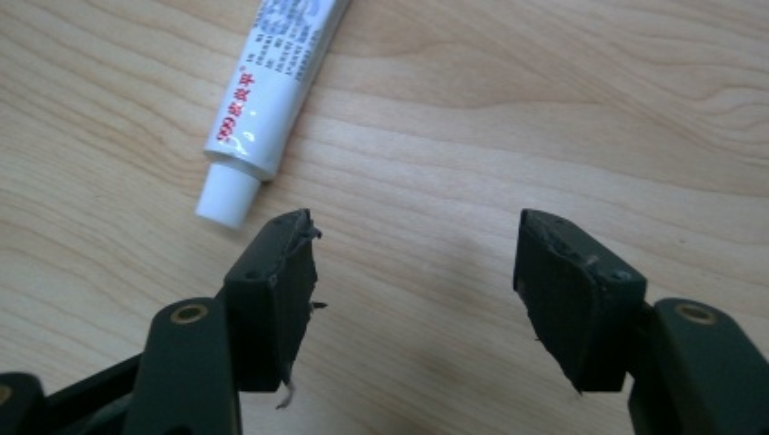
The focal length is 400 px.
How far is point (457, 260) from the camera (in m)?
0.128
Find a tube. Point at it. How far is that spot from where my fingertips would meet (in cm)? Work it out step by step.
Where the fingertips would meet: pixel (415, 240), depth: about 11.2 cm
Tube: pixel (294, 22), depth: about 11.8 cm
Forward = object depth - fingertip depth = 11.8 - 11.2 = 0.6 cm
Right of the fingertips: about -3.6 cm
Down from the fingertips: about -6.5 cm
Straight-line distance = sqrt(forward^2 + right^2 + down^2) = sqrt(0.6^2 + (-3.6)^2 + (-6.5)^2) = 7.5 cm
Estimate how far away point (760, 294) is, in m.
0.129
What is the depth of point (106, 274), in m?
0.124
